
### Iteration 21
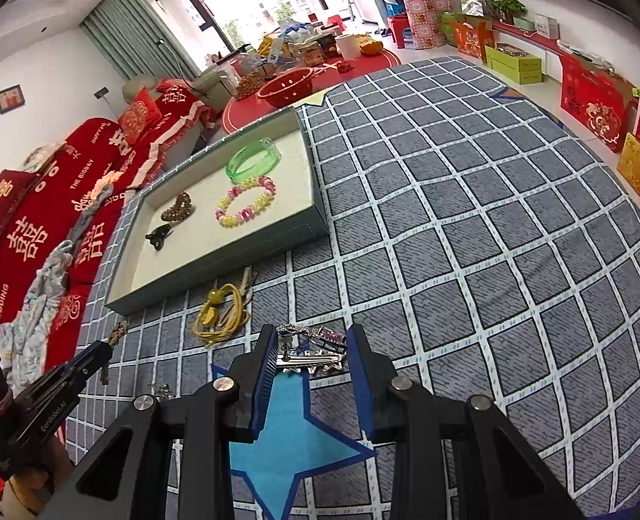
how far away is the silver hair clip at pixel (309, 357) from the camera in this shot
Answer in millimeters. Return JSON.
{"estimate_mm": 165}
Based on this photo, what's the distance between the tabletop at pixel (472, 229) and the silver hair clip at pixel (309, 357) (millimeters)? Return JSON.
{"estimate_mm": 142}
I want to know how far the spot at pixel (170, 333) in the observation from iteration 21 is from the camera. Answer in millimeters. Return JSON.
{"estimate_mm": 229}

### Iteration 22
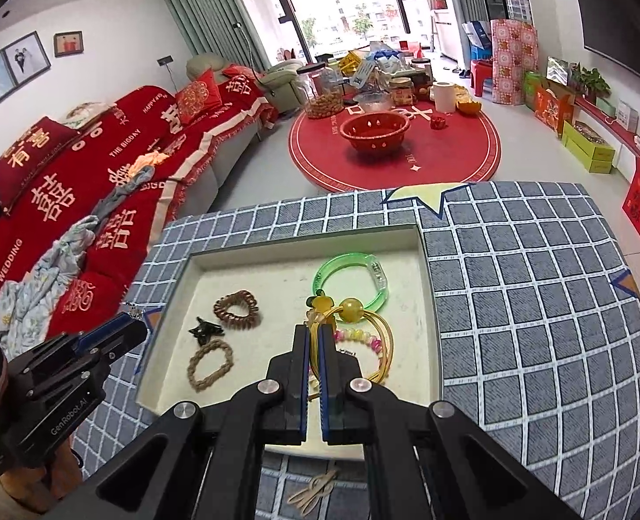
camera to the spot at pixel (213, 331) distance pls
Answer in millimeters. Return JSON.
{"estimate_mm": 267}
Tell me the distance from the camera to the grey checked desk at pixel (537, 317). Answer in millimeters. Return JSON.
{"estimate_mm": 186}
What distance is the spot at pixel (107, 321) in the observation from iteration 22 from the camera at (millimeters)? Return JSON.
{"estimate_mm": 161}
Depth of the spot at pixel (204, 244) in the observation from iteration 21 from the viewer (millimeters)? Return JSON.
{"estimate_mm": 272}
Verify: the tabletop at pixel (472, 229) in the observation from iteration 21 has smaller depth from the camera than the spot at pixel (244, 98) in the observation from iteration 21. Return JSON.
{"estimate": true}
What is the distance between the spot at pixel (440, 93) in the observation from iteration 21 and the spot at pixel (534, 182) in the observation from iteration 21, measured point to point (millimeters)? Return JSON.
{"estimate_mm": 185}
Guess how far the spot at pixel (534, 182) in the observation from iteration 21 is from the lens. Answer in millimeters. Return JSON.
{"estimate_mm": 164}
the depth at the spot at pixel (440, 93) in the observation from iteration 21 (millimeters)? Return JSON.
{"estimate_mm": 273}
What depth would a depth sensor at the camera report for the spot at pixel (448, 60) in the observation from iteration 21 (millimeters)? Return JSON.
{"estimate_mm": 318}
